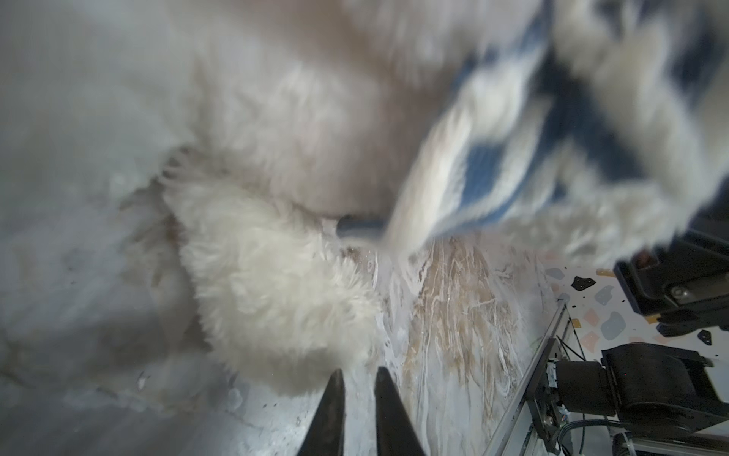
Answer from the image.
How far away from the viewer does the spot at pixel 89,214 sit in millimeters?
Roughly 98 millimeters
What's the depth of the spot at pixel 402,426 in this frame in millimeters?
Roughly 66 millimeters
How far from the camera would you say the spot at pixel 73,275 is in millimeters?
Roughly 92 millimeters
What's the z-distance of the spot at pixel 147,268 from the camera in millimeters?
Roughly 106 millimeters
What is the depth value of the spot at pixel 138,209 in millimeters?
Roughly 108 millimeters
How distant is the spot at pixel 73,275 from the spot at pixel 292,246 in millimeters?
Roughly 77 millimeters
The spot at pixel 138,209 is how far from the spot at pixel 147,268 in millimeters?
Roughly 24 millimeters
